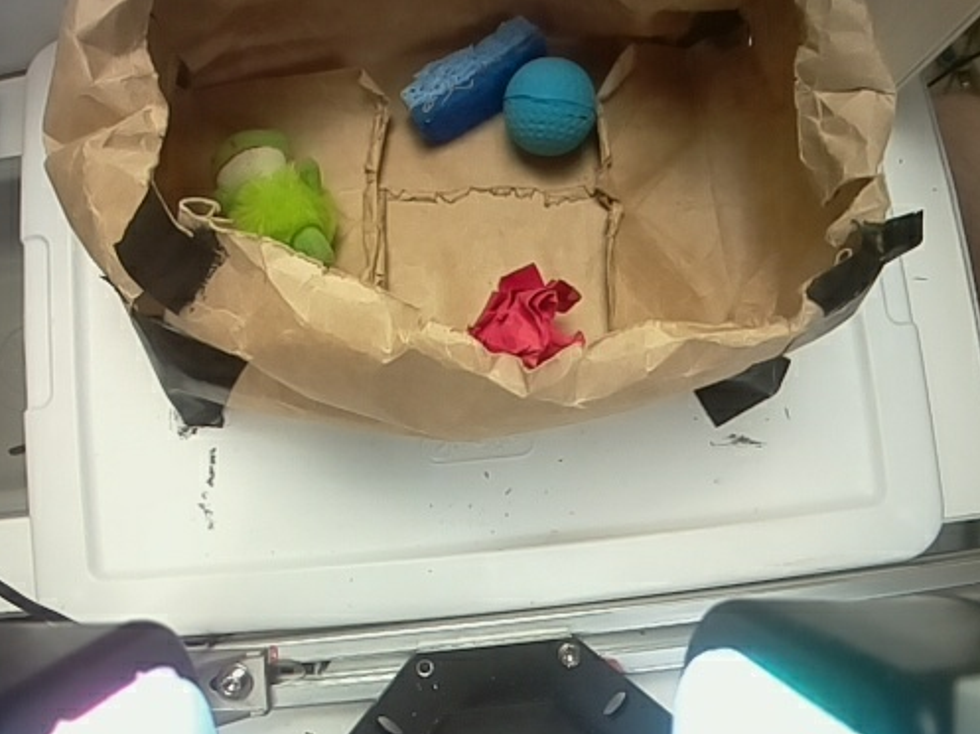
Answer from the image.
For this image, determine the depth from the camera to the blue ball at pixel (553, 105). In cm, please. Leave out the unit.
26.5

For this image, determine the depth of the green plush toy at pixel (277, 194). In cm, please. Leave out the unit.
26.9

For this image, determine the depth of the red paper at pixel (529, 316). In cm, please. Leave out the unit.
25.7

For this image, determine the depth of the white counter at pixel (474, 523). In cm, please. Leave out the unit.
28.7

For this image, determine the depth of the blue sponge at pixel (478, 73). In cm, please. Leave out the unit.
27.9

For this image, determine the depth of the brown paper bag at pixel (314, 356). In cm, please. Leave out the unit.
18.0

